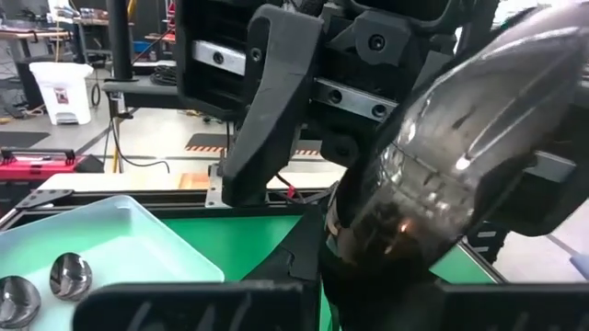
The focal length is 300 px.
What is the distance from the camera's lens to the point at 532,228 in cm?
12.4

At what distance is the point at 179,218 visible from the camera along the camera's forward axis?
524mm

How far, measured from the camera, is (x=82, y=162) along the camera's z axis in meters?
1.62

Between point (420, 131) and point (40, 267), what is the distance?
0.51 m

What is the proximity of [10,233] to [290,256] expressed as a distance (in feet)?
1.55

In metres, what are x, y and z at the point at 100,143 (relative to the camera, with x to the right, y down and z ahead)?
(-1.894, -0.236, 2.852)

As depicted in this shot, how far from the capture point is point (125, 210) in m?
0.46

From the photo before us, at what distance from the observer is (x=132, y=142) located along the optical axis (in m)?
2.94

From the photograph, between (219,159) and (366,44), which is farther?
(219,159)

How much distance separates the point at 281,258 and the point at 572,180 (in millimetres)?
117

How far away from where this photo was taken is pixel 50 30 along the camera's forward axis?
145.03 inches

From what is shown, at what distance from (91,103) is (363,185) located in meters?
4.29

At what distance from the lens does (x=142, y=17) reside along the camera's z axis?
4551mm

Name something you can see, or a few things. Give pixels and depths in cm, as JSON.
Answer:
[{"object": "shiny bowl", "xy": [460, 157], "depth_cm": 6.0}]

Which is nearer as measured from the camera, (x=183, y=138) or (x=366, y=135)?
(x=366, y=135)

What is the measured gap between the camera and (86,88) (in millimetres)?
3134

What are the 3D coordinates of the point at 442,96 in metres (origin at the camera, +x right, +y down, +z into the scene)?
(0.031, -0.015, 0.062)

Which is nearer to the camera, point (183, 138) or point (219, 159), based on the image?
point (219, 159)
